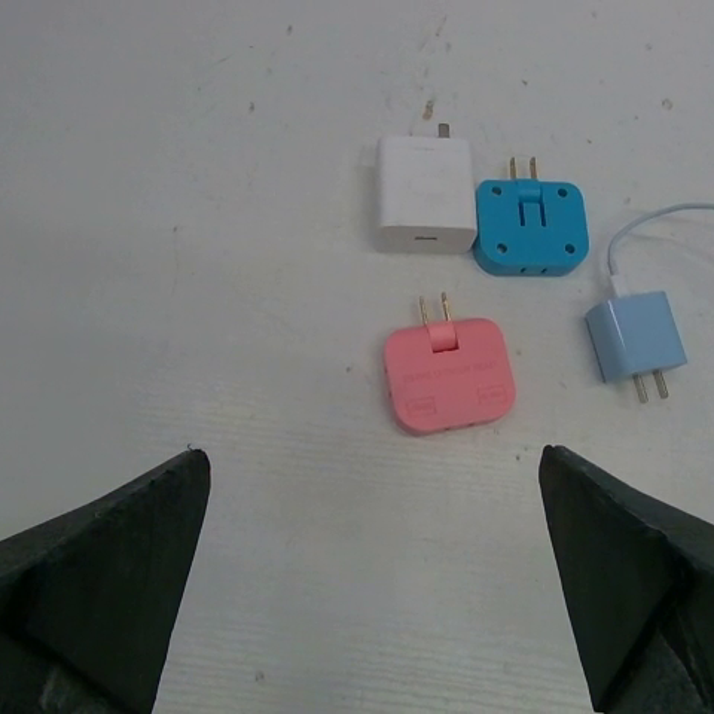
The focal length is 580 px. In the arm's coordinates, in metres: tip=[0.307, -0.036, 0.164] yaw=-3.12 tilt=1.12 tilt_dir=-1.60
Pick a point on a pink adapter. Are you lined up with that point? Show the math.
Pink adapter: at (449, 378)
Where the gripper would land if lowered straight down: (358, 492)
Error right in the picture ≈ 0.045 m
Error up in the picture ≈ 0.057 m
Picture right, in the arm's axes = (cos(yaw), sin(yaw)) = (cos(-3.12), sin(-3.12)) = (-1.000, -0.022)
Picture up, in the arm's axes = (-sin(yaw), cos(yaw)) = (0.022, -1.000)
Move = error right × picture right + error up × picture up = 0.045 × (-1.000, -0.022) + 0.057 × (0.022, -1.000) = (-0.044, -0.058) m
Goal = tip + move = (0.307, -0.036) + (-0.044, -0.058) = (0.263, -0.094) m
Length of the move = √((-0.044)² + (-0.058)²) = 0.073 m
Lined up (within 0.02 m)? 0.073 ≥ 0.02, so no
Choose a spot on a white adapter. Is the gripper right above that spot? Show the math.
White adapter: at (426, 182)
Where the gripper would land if lowered straight down: (358, 492)
Error right in the picture ≈ 0.031 m
Error up in the picture ≈ 0.160 m
Picture right, in the arm's axes = (cos(yaw), sin(yaw)) = (cos(-3.12), sin(-3.12)) = (-1.000, -0.022)
Picture up, in the arm's axes = (-sin(yaw), cos(yaw)) = (0.022, -1.000)
Move = error right × picture right + error up × picture up = 0.031 × (-1.000, -0.022) + 0.160 × (0.022, -1.000) = (-0.027, -0.161) m
Goal = tip + move = (0.307, -0.036) + (-0.027, -0.161) = (0.280, -0.197) m
Length of the move = √((-0.027)² + (-0.161)²) = 0.163 m
Lined up (within 0.02 m)? 0.163 ≥ 0.02, so no
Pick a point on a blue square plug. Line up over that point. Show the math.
Blue square plug: at (634, 335)
Where the gripper would land if lowered straight down: (358, 492)
Error right in the picture ≈ 0.144 m
Error up in the picture ≈ 0.080 m
Picture right, in the arm's axes = (cos(yaw), sin(yaw)) = (cos(-3.12), sin(-3.12)) = (-1.000, -0.022)
Picture up, in the arm's axes = (-sin(yaw), cos(yaw)) = (0.022, -1.000)
Move = error right × picture right + error up × picture up = 0.144 × (-1.000, -0.022) + 0.080 × (0.022, -1.000) = (-0.142, -0.083) m
Goal = tip + move = (0.307, -0.036) + (-0.142, -0.083) = (0.165, -0.119) m
Length of the move = √((-0.142)² + (-0.083)²) = 0.164 m
Lined up before moving (within 0.02 m)? 0.164 ≥ 0.02, so no
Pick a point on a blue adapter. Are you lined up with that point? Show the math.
Blue adapter: at (533, 222)
Where the gripper would land if lowered straight down: (358, 492)
Error right in the picture ≈ 0.095 m
Error up in the picture ≈ 0.149 m
Picture right, in the arm's axes = (cos(yaw), sin(yaw)) = (cos(-3.12), sin(-3.12)) = (-1.000, -0.022)
Picture up, in the arm's axes = (-sin(yaw), cos(yaw)) = (0.022, -1.000)
Move = error right × picture right + error up × picture up = 0.095 × (-1.000, -0.022) + 0.149 × (0.022, -1.000) = (-0.092, -0.151) m
Goal = tip + move = (0.307, -0.036) + (-0.092, -0.151) = (0.215, -0.187) m
Length of the move = √((-0.092)² + (-0.151)²) = 0.177 m
Lined up (within 0.02 m)? 0.177 ≥ 0.02, so no
